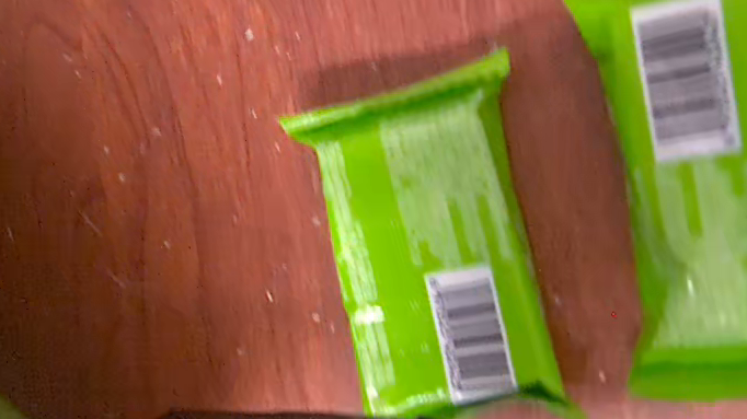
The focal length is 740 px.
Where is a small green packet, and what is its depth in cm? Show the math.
Position in the image: (441, 246)
Opposite edges: (339, 276), (526, 238)
Span in pixels = sqrt((526 - 339)^2 + (276 - 238)^2) = 191 px
True span ≈ 4.1 cm
Distance from the camera = focal length * true span / span in pixels = 740 * 4.1 / 191 = 15.9 cm
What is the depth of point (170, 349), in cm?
20.2
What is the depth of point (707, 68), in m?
0.126
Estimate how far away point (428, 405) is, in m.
0.155
